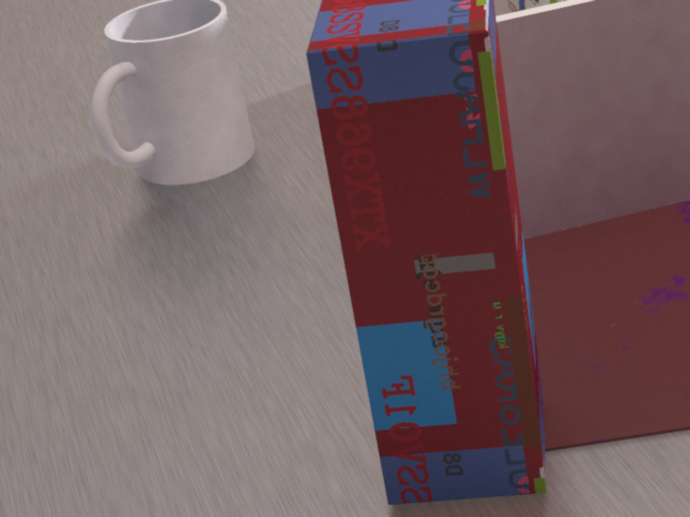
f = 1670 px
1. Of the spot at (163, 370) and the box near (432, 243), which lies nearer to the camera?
the box near (432, 243)
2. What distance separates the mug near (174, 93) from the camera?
38.2 in
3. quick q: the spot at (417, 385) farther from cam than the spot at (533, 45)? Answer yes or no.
no
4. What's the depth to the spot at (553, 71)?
32.5 in
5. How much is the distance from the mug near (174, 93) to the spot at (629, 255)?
11.6 in
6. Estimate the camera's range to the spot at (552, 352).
30.0 in
